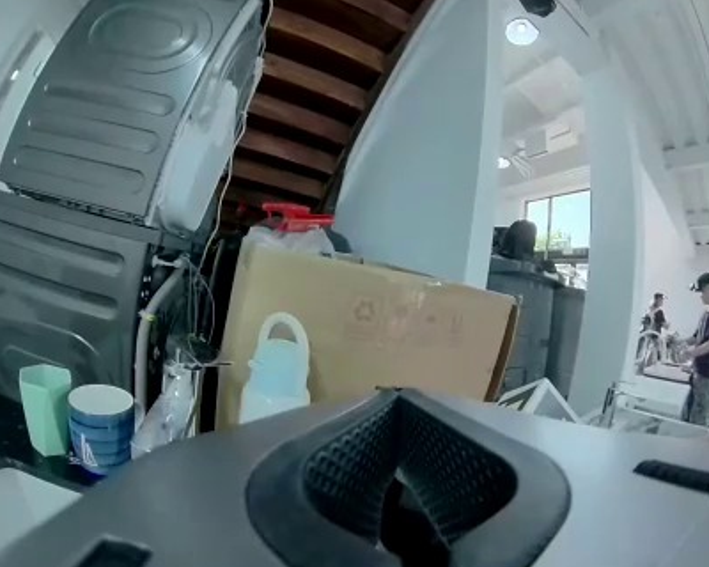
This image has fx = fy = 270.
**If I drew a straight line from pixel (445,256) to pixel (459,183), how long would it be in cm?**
25.8

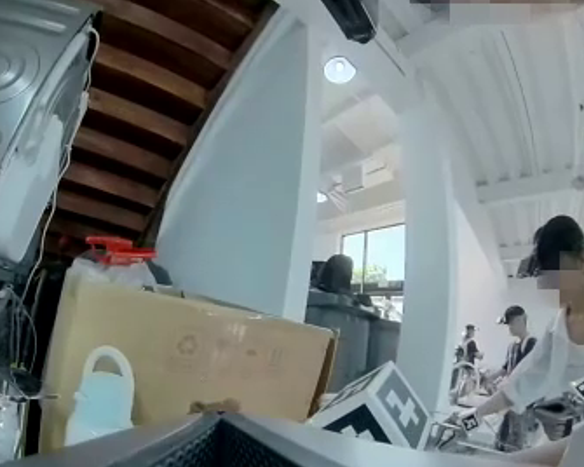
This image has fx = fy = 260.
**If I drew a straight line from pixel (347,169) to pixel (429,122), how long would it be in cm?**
142.9

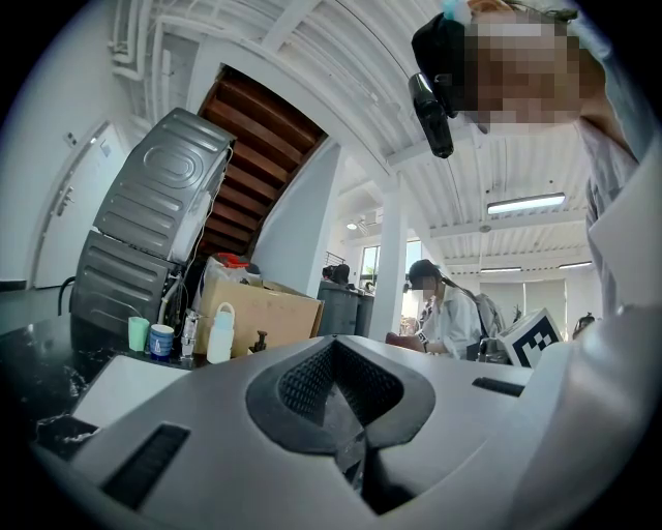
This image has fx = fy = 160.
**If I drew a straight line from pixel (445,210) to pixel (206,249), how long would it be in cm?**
401.1

